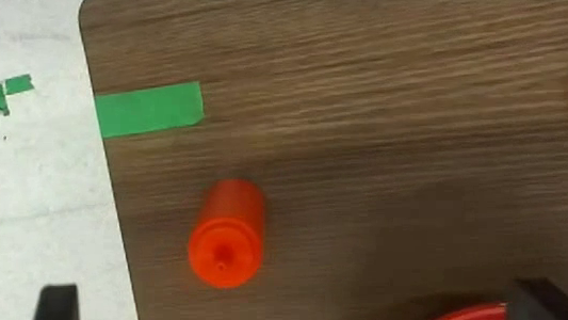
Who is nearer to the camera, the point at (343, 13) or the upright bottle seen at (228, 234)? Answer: The upright bottle seen at (228, 234).
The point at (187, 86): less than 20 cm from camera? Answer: No.
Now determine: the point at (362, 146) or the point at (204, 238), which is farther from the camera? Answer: The point at (362, 146).
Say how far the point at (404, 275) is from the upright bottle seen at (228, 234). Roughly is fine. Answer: About 14 cm.
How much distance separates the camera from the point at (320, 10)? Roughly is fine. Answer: About 42 cm.
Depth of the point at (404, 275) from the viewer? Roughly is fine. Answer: About 46 cm.
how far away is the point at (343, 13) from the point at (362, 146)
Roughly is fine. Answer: About 7 cm.
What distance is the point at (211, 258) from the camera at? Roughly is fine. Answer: About 35 cm.
